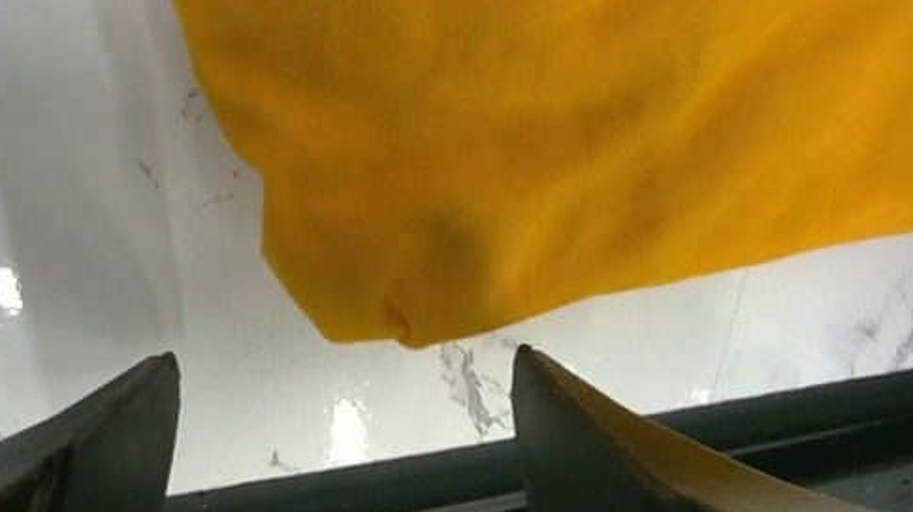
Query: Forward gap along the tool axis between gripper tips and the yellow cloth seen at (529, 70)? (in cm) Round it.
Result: ~4 centimeters
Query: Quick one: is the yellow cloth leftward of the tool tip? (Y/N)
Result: N
